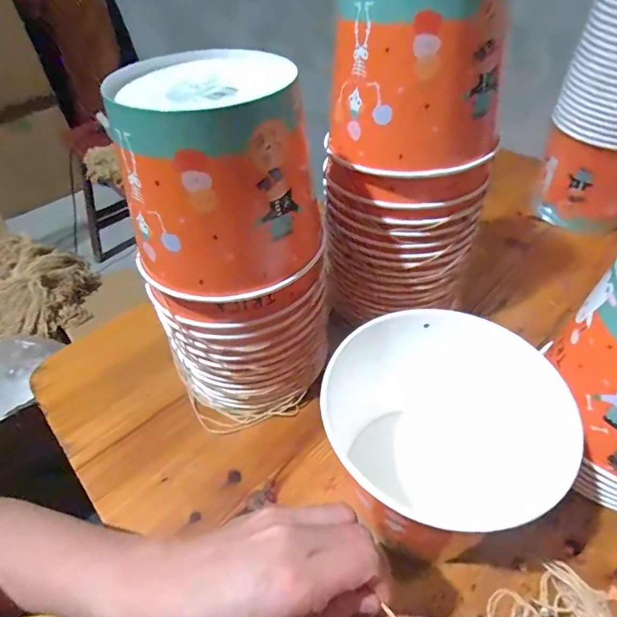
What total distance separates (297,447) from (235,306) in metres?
0.16

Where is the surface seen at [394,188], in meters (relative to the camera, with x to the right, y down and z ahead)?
(0.078, -0.108, 0.377)

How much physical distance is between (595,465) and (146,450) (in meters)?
0.40

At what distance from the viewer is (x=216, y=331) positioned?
35.9 centimetres

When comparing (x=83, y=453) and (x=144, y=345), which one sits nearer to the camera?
(x=83, y=453)

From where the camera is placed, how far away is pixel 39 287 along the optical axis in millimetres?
887

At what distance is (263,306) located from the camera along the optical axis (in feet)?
1.14

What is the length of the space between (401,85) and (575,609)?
395 millimetres

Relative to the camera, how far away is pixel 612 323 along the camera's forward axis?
29.7cm

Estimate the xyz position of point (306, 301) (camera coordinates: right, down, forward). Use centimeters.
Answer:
(-0.2, -0.6, 37.5)

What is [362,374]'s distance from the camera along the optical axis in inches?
13.63

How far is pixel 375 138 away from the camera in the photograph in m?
0.35

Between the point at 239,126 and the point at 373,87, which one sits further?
the point at 373,87

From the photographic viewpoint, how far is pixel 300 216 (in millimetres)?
317

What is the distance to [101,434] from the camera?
43.3 cm

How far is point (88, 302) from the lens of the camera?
94.4 centimetres

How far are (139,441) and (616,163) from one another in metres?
0.69

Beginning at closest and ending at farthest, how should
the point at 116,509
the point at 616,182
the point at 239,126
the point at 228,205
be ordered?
the point at 239,126 → the point at 228,205 → the point at 116,509 → the point at 616,182

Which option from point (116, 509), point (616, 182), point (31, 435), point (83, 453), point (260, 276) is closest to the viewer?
point (260, 276)

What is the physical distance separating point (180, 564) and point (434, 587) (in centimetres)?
20.3

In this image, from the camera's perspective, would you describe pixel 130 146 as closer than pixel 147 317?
Yes

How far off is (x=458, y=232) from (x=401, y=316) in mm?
122

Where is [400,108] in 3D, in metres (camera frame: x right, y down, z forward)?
(0.072, -0.157, 0.329)
